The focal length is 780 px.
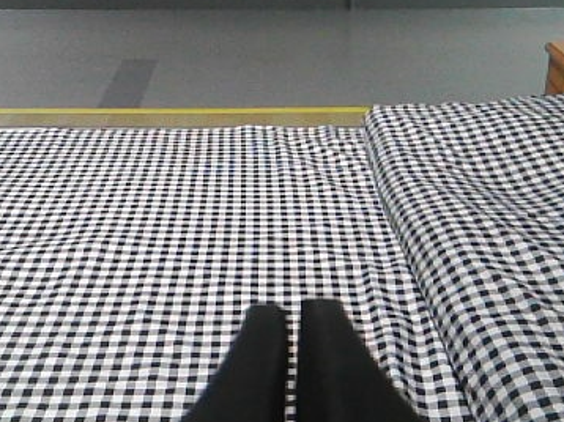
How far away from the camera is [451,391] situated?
793 mm

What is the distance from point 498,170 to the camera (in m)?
1.130

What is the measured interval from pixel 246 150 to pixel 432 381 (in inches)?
25.82

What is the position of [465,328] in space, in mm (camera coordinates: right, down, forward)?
(189, 121, 813)

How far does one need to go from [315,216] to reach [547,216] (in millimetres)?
320

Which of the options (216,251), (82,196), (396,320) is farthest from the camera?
(82,196)

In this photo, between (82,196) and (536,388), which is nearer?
(536,388)

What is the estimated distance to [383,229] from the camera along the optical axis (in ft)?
3.622

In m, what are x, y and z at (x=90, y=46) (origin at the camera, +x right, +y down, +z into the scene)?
(-0.926, -0.796, 3.757)

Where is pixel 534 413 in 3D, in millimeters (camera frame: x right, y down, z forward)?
(213, 170, 673)

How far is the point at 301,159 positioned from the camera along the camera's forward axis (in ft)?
4.344

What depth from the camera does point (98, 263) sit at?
40.45 inches

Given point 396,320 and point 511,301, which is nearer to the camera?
point 511,301

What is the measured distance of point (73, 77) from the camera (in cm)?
333.6

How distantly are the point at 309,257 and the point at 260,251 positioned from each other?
68 millimetres

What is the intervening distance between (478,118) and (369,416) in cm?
125.7

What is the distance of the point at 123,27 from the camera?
4052 millimetres

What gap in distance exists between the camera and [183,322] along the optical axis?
2.993 feet

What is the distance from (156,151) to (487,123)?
56.5 centimetres

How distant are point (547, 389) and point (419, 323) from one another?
0.225m

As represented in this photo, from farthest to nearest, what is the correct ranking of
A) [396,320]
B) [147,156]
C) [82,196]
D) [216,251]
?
[147,156] → [82,196] → [216,251] → [396,320]

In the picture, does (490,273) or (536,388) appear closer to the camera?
(536,388)

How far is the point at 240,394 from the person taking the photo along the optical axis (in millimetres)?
90
